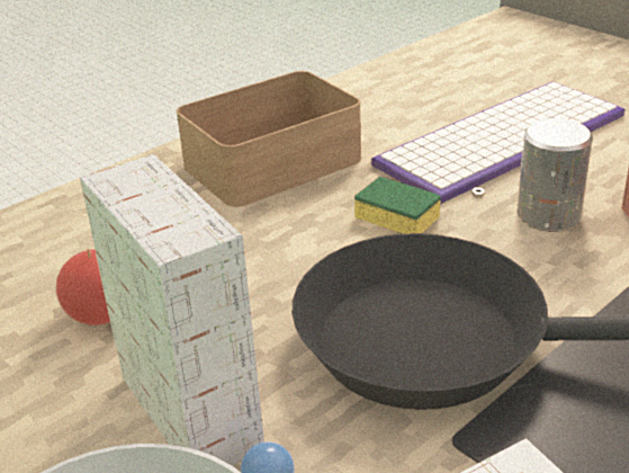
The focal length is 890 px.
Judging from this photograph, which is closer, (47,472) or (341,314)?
(47,472)

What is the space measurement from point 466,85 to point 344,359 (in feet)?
2.161

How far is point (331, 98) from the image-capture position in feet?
3.891

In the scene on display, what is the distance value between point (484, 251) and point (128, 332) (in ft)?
1.224

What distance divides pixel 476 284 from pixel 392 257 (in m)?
0.092

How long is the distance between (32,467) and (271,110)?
62.7 centimetres

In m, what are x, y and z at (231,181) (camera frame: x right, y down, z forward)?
(-0.100, -0.066, 1.064)

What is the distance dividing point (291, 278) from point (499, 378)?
27.8cm

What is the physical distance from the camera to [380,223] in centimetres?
102.7

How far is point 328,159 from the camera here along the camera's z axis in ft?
3.702

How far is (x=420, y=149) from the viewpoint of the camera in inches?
45.34

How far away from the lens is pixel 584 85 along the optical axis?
133.7 centimetres

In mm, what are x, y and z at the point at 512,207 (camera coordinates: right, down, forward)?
(236, -34, 1054)

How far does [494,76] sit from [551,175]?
45.4cm

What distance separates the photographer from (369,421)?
30.39 inches

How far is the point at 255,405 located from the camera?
719mm

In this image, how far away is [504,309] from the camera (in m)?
0.880

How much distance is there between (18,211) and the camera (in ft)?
3.599

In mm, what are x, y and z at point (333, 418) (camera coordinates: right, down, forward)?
(17, 159, 777)
